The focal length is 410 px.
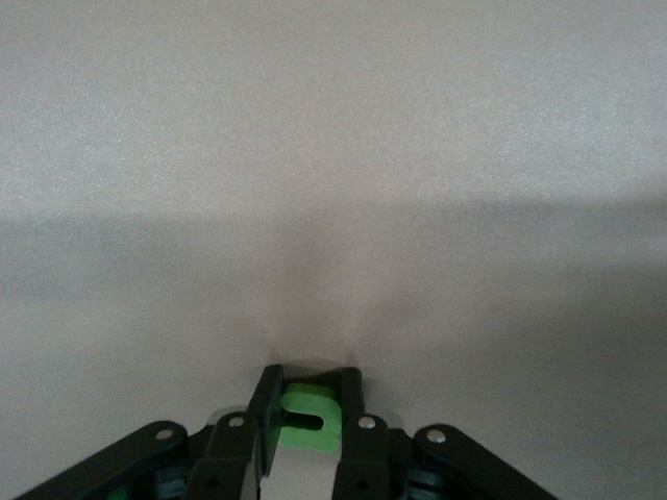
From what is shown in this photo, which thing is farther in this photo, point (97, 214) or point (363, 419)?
point (97, 214)

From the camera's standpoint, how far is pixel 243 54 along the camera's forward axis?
0.140 m

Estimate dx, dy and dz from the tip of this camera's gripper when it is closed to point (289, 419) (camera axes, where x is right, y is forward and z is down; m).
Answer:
(-0.008, -0.013, 0.000)

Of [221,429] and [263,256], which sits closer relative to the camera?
[221,429]

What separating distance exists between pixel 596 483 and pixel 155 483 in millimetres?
167

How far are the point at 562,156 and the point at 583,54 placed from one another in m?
0.035

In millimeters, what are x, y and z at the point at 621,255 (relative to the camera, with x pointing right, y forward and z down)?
(107, 150, 0)

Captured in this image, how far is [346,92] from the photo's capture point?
0.142m

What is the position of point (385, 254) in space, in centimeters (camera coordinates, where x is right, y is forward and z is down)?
(1.8, 15.0, 0.0)

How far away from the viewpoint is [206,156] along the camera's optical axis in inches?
5.72

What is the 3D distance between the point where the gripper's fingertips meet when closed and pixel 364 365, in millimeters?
30

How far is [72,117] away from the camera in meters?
0.143

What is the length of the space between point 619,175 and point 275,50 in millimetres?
132

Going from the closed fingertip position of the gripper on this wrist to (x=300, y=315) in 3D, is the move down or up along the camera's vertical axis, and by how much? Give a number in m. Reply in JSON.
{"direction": "up", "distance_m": 0.039}

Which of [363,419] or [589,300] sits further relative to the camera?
[589,300]

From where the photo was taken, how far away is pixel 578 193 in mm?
147

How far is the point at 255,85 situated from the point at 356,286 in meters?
0.081

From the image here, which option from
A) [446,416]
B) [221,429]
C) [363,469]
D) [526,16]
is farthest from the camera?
[446,416]

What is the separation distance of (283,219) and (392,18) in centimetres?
8.0

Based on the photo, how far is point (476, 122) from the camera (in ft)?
0.471

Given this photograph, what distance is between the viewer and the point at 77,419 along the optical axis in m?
0.159

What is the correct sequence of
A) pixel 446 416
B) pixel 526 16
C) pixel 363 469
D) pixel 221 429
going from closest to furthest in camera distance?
pixel 363 469 < pixel 221 429 < pixel 526 16 < pixel 446 416

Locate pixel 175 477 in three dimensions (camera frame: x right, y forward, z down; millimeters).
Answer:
(-43, 106, 59)

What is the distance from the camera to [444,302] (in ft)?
0.501

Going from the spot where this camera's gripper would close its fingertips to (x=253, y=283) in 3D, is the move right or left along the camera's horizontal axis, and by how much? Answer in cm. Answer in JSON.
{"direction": "left", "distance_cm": 2.1}

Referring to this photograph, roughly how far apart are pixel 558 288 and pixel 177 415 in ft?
0.510

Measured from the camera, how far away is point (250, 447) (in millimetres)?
105
